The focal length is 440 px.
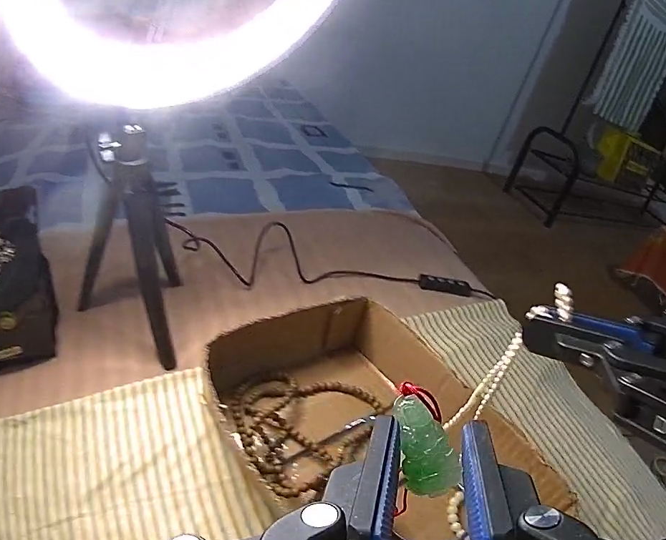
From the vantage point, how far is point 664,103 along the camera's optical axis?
1651 mm

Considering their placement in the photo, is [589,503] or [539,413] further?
[539,413]

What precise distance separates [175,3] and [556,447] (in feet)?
1.636

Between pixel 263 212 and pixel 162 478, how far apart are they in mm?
413

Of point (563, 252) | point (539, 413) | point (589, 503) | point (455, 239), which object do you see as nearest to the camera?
point (589, 503)

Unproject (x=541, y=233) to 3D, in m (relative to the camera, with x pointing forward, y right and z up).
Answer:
(1.684, 0.852, 0.168)

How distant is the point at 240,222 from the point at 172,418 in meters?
0.321

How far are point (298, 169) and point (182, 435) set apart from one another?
59.3 cm

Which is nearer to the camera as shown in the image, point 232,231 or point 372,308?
point 372,308

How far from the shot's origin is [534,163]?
2185mm

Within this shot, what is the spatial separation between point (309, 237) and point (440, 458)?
498mm

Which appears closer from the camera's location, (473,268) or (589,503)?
(589,503)

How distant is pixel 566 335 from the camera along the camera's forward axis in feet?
0.556

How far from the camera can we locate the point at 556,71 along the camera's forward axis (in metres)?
1.903

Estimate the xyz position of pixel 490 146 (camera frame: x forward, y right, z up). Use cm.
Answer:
(210.0, 77.9, 65.3)

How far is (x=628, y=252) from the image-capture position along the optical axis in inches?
71.10

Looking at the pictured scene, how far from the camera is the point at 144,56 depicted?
266 mm

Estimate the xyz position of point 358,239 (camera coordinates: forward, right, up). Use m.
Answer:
(0.616, 0.035, 0.043)

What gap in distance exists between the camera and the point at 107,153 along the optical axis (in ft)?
0.987

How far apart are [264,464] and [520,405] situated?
0.260 metres

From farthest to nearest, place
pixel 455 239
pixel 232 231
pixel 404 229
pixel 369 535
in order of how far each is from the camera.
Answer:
pixel 455 239 → pixel 404 229 → pixel 232 231 → pixel 369 535

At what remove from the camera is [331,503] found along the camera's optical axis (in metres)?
0.076

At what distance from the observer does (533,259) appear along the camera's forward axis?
4.811ft
